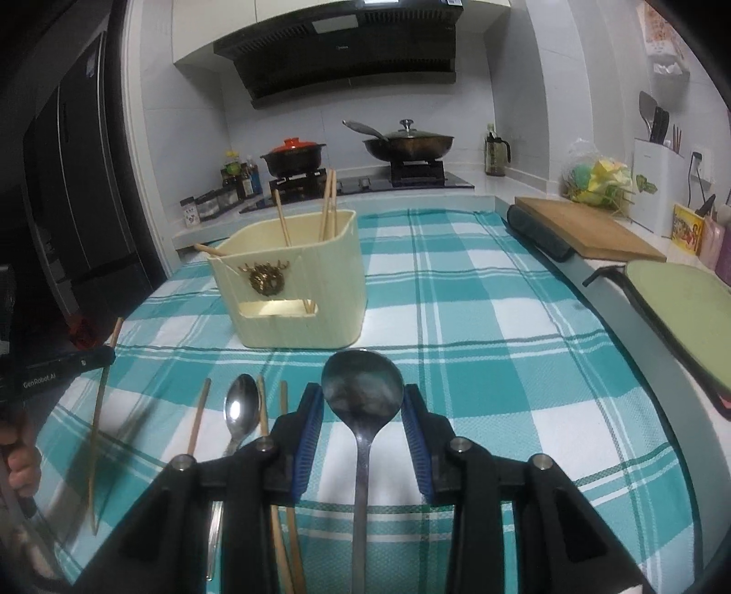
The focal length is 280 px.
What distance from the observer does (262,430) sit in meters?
0.226

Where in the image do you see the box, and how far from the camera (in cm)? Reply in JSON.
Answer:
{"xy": [293, 288], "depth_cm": 26.9}

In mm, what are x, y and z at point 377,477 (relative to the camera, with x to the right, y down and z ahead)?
(12, 120, 185)

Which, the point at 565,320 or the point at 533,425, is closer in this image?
the point at 533,425

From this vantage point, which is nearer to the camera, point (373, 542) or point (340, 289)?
point (373, 542)

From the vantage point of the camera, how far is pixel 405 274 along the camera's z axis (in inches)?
17.02

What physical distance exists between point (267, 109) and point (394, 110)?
0.581 m

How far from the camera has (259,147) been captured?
1.102 metres

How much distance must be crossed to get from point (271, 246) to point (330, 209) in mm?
102

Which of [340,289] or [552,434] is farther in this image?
[340,289]

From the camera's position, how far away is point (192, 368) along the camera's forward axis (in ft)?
1.018

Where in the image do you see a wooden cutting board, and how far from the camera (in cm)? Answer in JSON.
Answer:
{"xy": [590, 229], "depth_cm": 33.8}

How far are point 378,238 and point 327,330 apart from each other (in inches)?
13.44

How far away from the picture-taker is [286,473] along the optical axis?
6.6cm

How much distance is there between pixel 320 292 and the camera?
0.885 feet

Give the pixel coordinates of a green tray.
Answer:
[681, 302]

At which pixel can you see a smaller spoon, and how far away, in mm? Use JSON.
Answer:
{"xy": [241, 407], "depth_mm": 233}

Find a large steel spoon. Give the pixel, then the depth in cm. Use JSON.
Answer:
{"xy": [362, 384], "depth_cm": 12.9}

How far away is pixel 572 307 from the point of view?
30.6 cm

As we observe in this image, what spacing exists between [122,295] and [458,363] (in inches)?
50.61

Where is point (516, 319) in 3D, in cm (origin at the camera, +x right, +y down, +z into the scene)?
(19.1, 0.4, 30.7)

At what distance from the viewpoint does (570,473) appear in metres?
0.145
